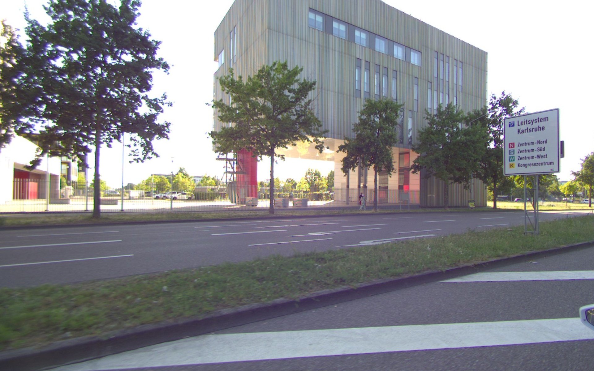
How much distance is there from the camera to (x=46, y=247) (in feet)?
26.4

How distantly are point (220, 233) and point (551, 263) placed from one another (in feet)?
30.5

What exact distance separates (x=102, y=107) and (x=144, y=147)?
3.00m

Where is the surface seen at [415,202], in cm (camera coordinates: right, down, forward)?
(1488, 180, 3917)

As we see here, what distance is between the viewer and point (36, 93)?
43.7 ft

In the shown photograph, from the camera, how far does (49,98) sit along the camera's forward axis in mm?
13948

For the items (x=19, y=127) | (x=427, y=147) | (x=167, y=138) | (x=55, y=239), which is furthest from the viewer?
(x=427, y=147)

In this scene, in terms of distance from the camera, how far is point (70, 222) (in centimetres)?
1400

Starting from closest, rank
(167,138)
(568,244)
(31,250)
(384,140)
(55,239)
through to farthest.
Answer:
(31,250), (568,244), (55,239), (167,138), (384,140)

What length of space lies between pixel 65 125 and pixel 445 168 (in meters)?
31.0

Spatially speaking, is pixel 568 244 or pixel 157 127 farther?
pixel 157 127

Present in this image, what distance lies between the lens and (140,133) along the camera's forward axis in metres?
15.8

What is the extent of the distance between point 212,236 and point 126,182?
50.8 ft

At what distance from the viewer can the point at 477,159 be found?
33.6 metres

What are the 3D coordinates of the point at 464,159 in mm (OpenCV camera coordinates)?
(17731, -2873, 32660)

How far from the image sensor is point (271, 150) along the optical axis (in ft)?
68.1

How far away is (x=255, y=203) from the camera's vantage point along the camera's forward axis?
3312cm

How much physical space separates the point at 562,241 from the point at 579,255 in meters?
1.41

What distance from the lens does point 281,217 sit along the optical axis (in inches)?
733

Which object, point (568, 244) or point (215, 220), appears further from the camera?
point (215, 220)

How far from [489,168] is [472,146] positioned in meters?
7.39

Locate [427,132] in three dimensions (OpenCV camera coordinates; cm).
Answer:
(1327, -551, 3149)

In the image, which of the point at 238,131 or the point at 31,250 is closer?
the point at 31,250
